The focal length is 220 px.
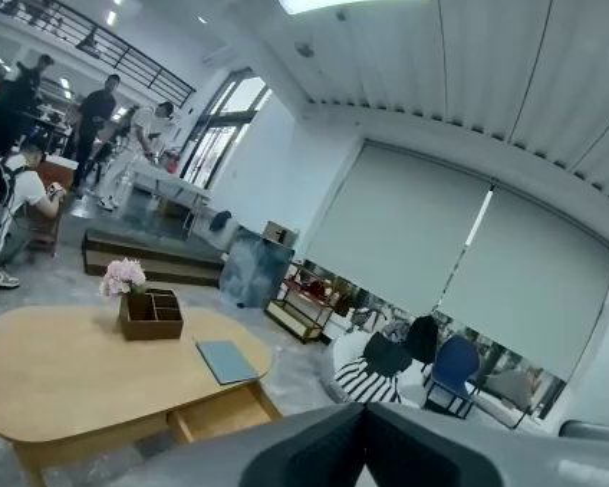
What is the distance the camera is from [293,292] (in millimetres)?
2597

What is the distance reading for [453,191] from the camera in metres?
2.111

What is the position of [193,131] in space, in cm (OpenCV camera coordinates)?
(-336.8, -339.0, 634.7)

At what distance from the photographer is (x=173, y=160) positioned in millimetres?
5838

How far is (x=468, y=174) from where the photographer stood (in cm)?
206.0

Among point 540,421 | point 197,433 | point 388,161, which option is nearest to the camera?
point 197,433

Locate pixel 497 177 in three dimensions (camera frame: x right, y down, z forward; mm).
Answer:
(2047, -865, 1839)

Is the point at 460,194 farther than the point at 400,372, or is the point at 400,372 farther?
the point at 460,194

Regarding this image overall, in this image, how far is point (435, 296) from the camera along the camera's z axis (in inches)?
76.44

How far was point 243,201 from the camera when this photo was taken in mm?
3554

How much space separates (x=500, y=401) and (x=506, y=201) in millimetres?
2125

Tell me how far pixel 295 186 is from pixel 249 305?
167.7cm

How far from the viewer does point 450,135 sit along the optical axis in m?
2.030

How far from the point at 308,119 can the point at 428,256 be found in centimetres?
270.2

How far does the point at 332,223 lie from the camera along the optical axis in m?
2.804

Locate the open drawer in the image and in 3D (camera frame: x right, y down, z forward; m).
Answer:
(224,414), at (-0.293, 0.533, 0.576)

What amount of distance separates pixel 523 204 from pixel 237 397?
294.3cm

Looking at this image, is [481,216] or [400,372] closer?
[400,372]
